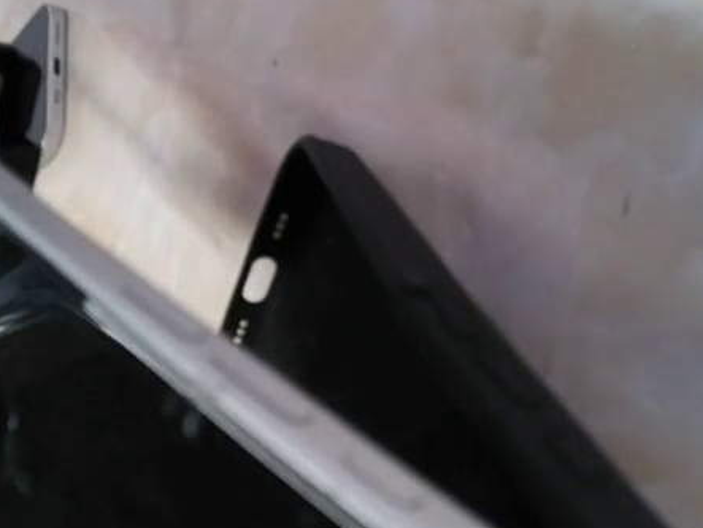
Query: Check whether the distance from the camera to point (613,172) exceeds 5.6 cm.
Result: Yes.
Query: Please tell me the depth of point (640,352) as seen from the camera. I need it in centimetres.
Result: Maybe 12.2 cm.
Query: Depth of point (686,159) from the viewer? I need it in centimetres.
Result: I'd say 12.1 cm.
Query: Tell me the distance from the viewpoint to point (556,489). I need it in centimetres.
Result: Roughly 6.7 cm.
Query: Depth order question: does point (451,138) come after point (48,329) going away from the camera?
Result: Yes.
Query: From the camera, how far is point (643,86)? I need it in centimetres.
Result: The depth is 12.7 cm.
